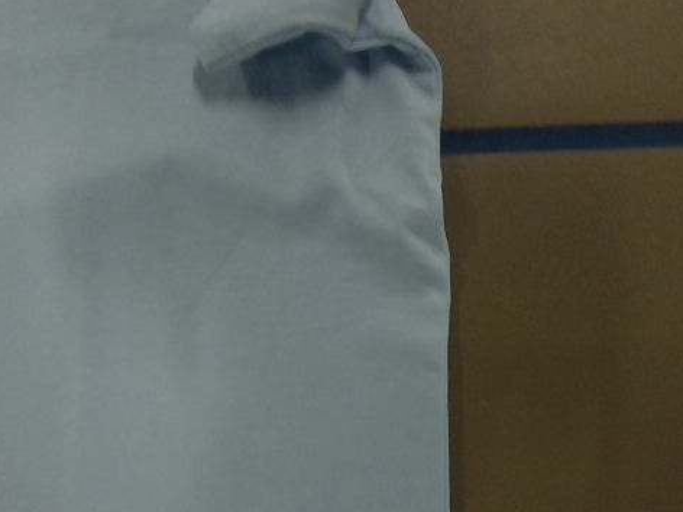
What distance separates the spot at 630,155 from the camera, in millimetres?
It's about 253 millimetres away.
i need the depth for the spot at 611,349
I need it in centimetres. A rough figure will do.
25 centimetres.
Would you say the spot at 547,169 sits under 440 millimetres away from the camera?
yep
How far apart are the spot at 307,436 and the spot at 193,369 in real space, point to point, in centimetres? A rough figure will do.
About 5 centimetres.
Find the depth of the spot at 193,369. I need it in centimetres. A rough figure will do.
The depth is 26 centimetres.
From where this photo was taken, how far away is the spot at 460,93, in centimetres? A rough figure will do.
The camera is 26 centimetres from the spot at 460,93.
